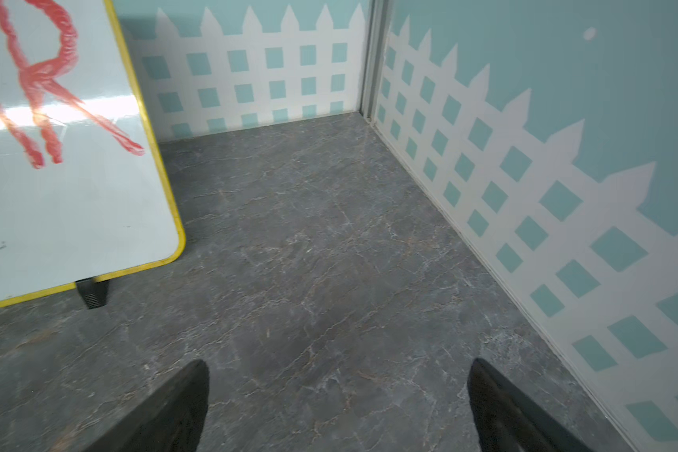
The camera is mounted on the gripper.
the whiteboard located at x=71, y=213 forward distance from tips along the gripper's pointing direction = 0.164 meters
